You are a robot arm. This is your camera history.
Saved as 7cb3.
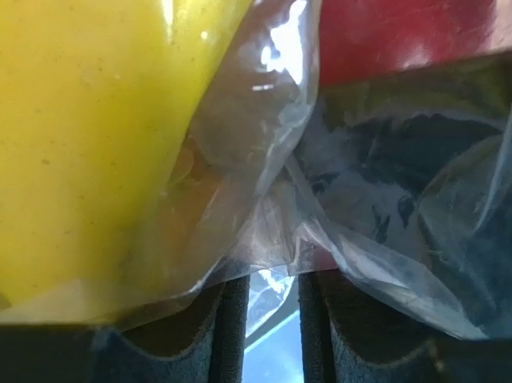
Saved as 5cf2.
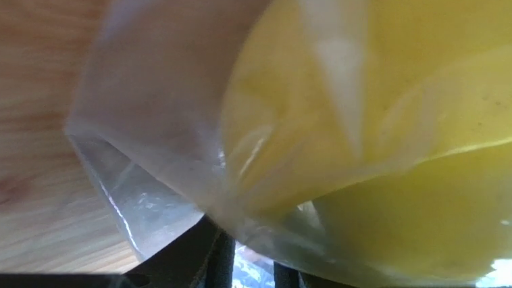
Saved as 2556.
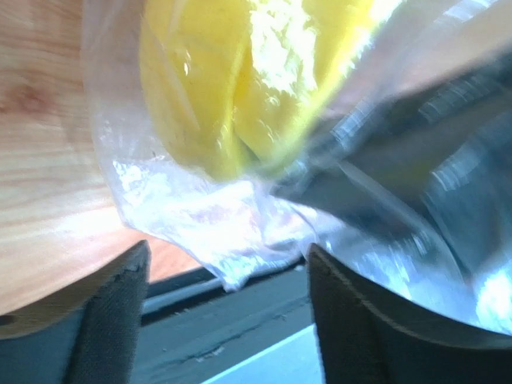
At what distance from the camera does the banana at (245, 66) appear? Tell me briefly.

About 0.109 m from the camera.

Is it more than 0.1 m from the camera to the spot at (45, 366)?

no

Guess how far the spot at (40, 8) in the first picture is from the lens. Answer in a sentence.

The depth is 0.094 m.

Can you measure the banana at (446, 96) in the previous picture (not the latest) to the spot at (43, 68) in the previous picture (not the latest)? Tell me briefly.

0.088 m

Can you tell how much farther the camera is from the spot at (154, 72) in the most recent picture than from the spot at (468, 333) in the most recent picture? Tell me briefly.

Looks like 0.045 m.

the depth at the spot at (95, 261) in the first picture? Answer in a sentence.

It's about 0.114 m away.

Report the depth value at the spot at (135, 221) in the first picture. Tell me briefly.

Estimated at 0.114 m.

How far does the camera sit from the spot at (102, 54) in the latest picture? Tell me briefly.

0.131 m from the camera.

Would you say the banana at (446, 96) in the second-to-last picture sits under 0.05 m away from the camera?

no

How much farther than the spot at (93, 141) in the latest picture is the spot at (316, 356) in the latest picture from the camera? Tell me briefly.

Just about 0.389 m.

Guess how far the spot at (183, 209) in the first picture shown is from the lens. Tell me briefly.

0.117 m.

